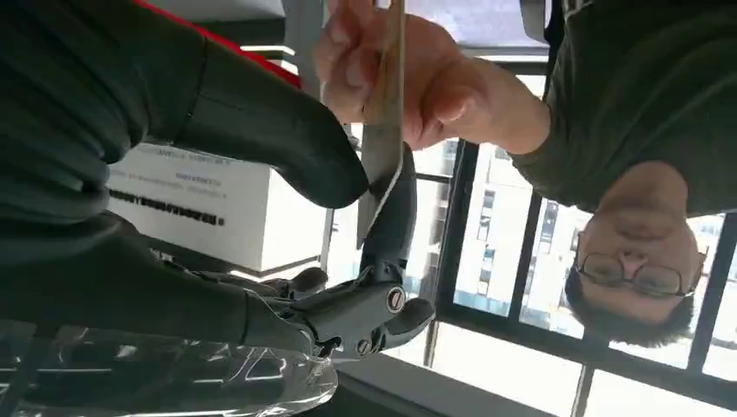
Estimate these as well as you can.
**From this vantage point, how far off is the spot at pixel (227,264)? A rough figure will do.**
3.2 metres

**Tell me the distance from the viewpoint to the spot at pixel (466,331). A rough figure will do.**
3.4 metres

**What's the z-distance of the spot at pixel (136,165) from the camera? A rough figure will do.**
3.6 metres

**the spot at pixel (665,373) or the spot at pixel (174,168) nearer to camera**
the spot at pixel (665,373)

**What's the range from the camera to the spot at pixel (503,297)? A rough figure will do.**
3.3 metres

